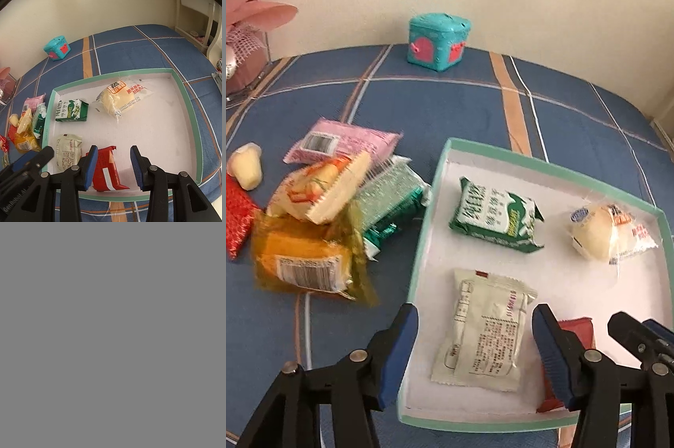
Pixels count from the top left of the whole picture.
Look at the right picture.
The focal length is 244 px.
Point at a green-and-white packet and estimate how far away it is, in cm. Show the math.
Location: (496, 219)
Edge pixels: (458, 204), (534, 227)
Size in pixels = √((534 - 458)² + (227 - 204)²) = 79 px
Actual size ≈ 6.3 cm
Depth = focal length · actual size / size in pixels = 244 · 6.3 / 79 = 19.5 cm
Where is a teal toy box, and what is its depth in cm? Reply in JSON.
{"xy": [439, 42], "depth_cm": 25.4}
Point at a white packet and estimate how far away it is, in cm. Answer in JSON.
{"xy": [486, 331], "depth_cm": 16.1}
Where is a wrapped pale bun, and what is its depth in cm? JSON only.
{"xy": [604, 227], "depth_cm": 18.9}
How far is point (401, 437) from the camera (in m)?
0.13
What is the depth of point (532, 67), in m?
0.38
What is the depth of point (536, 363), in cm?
17.6
